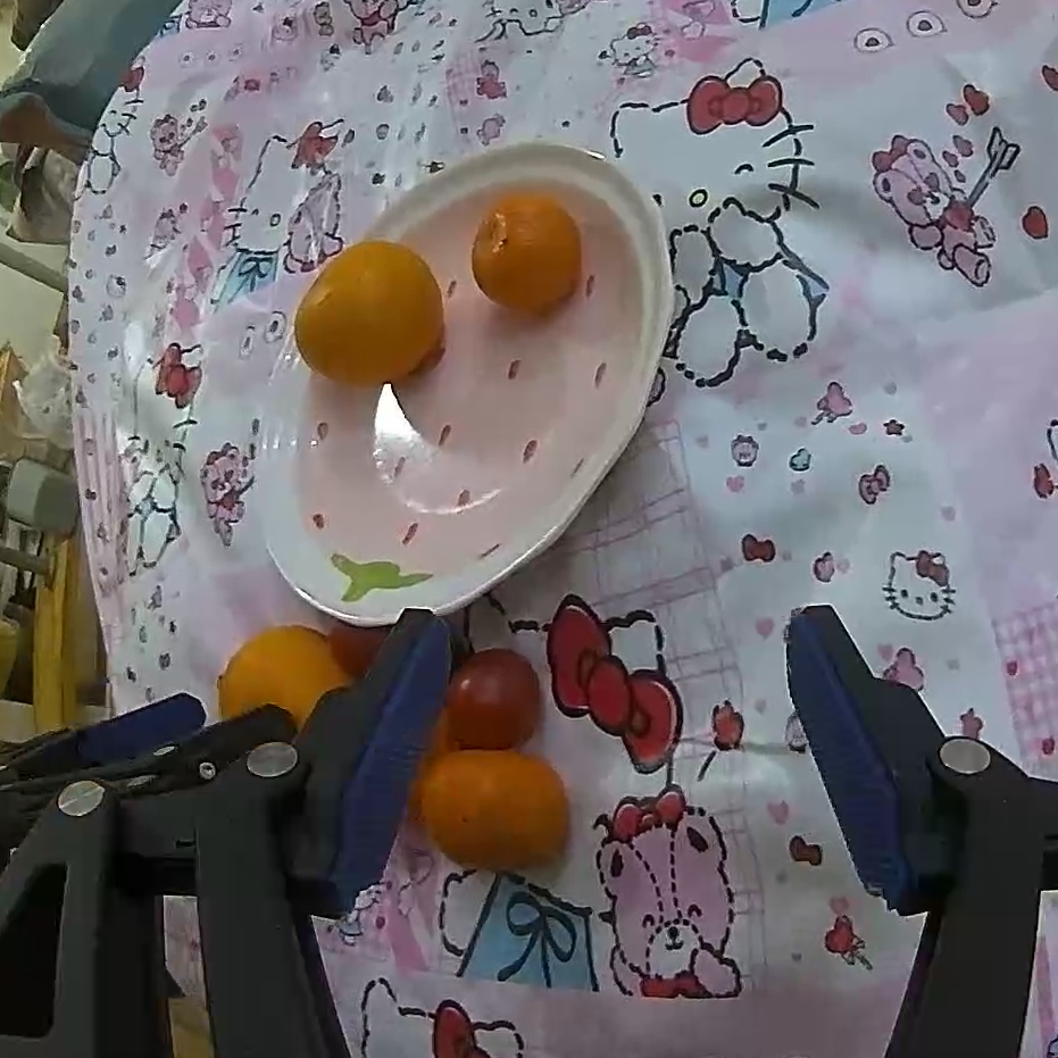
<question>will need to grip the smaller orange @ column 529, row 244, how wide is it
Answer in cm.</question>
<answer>4.0 centimetres</answer>
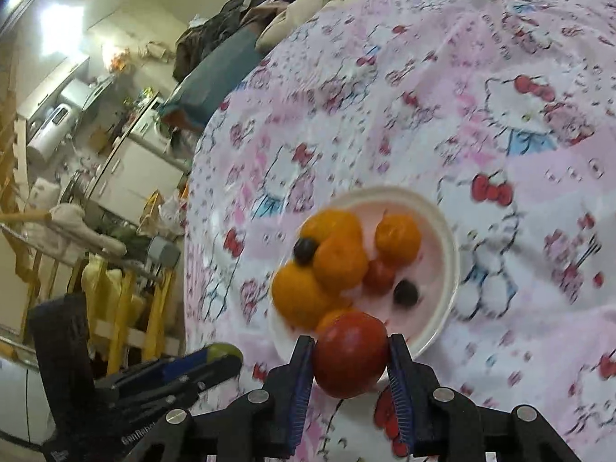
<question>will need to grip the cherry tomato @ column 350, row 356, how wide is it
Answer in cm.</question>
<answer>3.0 centimetres</answer>
